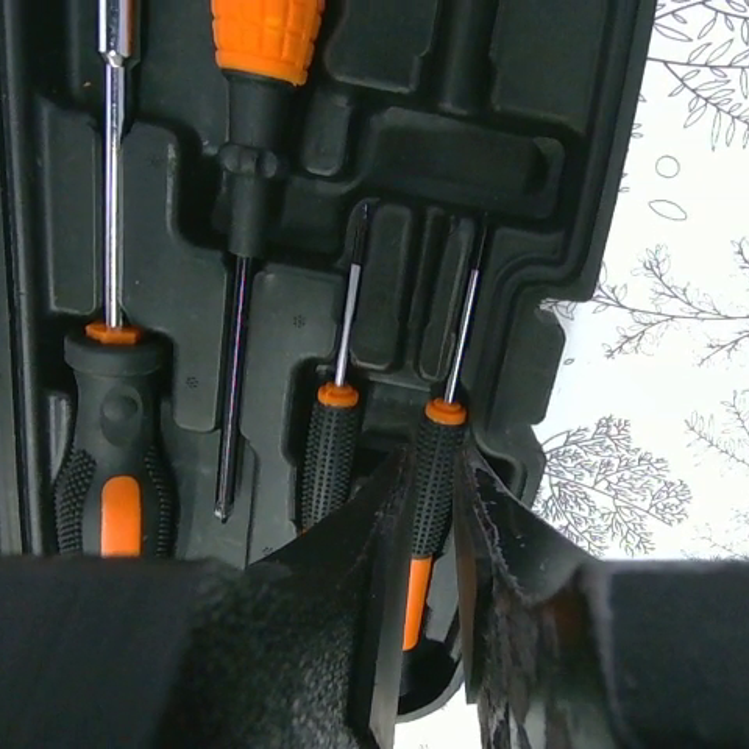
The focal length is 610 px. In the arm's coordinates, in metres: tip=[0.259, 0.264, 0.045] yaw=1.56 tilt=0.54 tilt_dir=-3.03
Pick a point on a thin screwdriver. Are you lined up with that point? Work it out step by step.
Thin screwdriver: at (439, 442)
Going straight down, the gripper lands at: (440, 422)
Error right in the image ≈ 0.000 m
Error up in the image ≈ -0.006 m
Image right, in the arm's axes = (cos(yaw), sin(yaw)) = (cos(1.56), sin(1.56)) = (0.011, 1.000)
Image up, in the arm's axes = (-sin(yaw), cos(yaw)) = (-1.000, 0.011)
Move = error right × image right + error up × image up = 0.000 × (0.011, 1.000) + (-0.006) × (-1.000, 0.011) = (0.006, 0.000) m
Target = tip + move = (0.259, 0.264) + (0.006, 0.000) = (0.265, 0.264) m
Length of the move = √(0.006² + 0.000²) = 0.006 m
Lined up (within 0.02 m)? 0.006 < 0.02, so yes
